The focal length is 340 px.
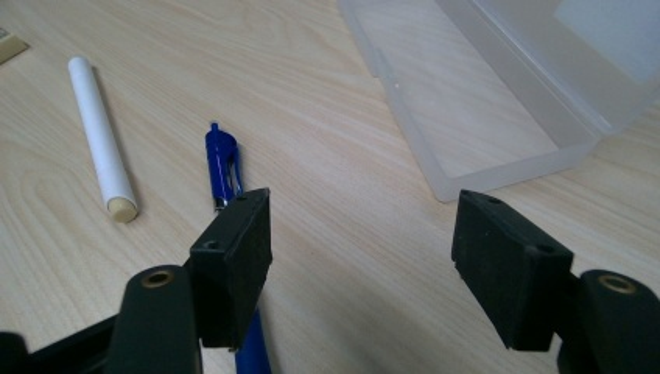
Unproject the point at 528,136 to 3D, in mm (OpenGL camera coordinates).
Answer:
(102, 26, -171)

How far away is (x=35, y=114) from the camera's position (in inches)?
8.45

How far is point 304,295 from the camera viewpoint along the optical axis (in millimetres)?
137

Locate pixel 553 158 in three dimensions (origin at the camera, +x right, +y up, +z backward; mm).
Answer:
(103, 14, -153)

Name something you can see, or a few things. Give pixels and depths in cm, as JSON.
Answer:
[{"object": "pen", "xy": [224, 167], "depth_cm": 16.5}, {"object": "white stick", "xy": [100, 136], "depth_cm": 18.5}, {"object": "case", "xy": [483, 94], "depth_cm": 19.0}]

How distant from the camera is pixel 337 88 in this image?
0.203 m

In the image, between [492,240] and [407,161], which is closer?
[492,240]

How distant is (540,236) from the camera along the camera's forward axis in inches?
2.82

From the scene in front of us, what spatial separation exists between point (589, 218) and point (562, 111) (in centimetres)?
5.4

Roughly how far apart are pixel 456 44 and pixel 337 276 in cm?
16.9

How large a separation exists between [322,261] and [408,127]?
86 mm

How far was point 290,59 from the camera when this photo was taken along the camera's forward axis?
0.221 m

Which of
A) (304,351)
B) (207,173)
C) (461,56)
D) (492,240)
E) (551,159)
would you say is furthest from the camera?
(461,56)

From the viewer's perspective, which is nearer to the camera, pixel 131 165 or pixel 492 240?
pixel 492 240

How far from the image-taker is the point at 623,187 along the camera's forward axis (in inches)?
5.94

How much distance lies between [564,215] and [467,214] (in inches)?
3.35

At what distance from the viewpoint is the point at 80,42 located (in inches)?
10.12

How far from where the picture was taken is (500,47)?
0.198 meters
